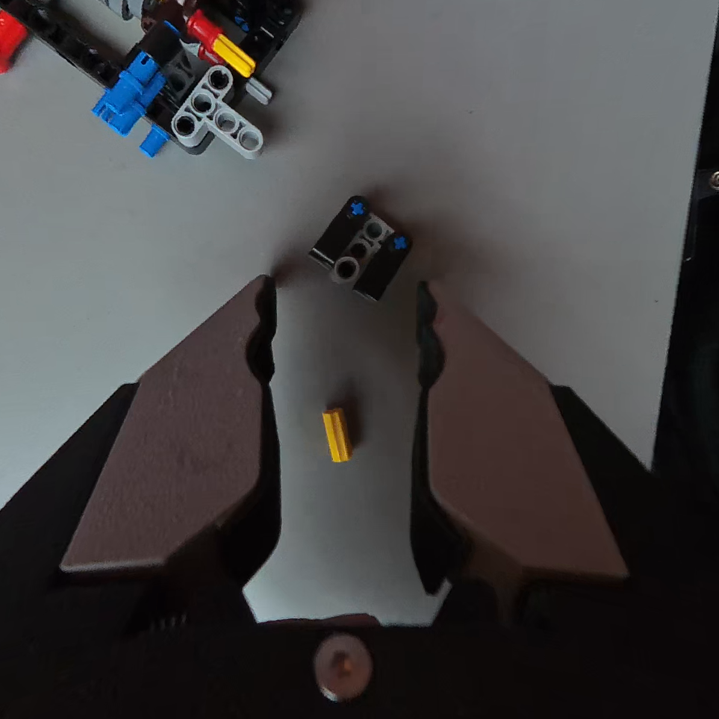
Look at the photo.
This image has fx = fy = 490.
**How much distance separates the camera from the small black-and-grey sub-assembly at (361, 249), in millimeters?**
I'd say 148 mm.

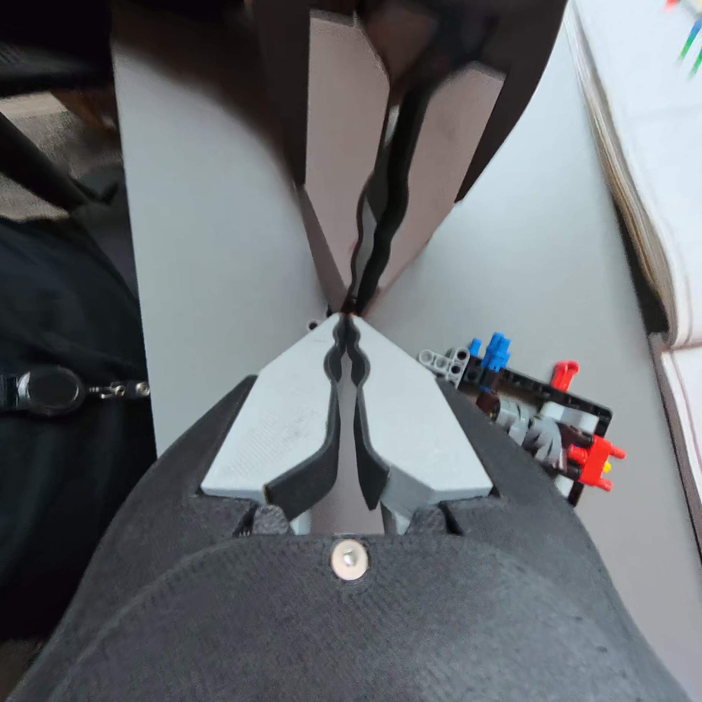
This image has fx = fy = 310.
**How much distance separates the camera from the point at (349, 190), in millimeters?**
I'd say 106 mm.

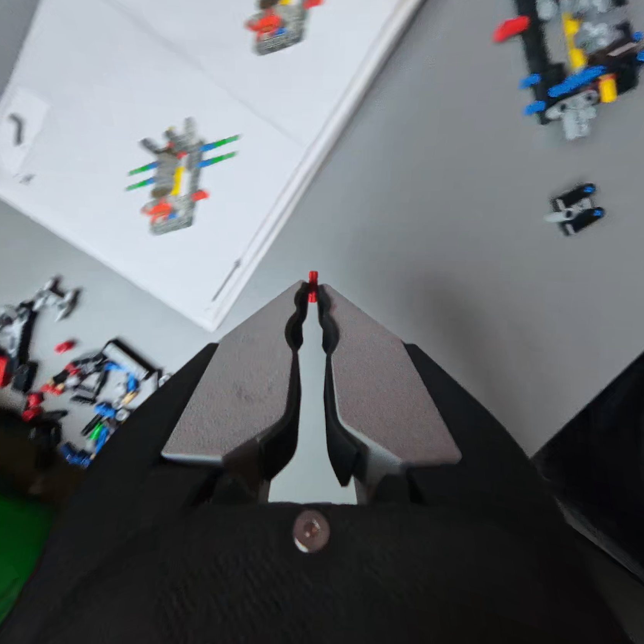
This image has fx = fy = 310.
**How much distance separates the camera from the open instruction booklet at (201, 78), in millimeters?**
I'd say 192 mm.

